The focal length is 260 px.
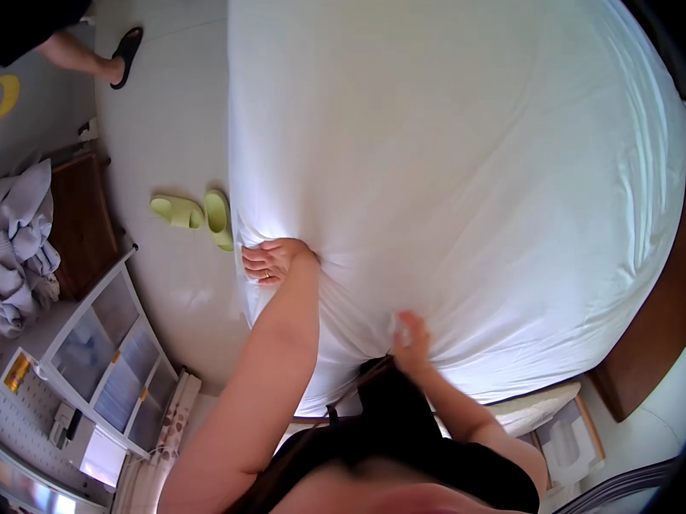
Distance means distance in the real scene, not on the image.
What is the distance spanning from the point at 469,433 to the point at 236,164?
632mm

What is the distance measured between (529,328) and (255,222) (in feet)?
2.565

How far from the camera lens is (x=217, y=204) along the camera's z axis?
0.916 m

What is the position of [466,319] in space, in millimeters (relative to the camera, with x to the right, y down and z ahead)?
(292, 144, 558)

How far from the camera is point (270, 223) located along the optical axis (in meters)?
0.432

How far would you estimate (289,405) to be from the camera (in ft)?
0.887

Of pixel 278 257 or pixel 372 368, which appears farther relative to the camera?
pixel 372 368

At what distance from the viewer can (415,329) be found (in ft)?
1.663

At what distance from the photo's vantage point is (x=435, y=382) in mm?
454

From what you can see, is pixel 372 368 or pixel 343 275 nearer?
pixel 343 275

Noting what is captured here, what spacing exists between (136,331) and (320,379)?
42.22 inches

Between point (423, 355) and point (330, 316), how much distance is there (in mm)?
216

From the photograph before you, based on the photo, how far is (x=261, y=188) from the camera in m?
0.384

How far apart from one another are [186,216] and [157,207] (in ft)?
0.467

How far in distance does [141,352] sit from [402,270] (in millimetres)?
1415

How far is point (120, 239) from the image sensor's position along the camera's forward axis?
3.022ft

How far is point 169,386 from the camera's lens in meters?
1.398

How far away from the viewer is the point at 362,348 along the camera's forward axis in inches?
24.86

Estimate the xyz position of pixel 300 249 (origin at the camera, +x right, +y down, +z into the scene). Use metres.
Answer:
(-0.080, -0.014, 0.494)

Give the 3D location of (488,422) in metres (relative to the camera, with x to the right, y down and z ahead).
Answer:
(0.281, 0.305, 0.361)
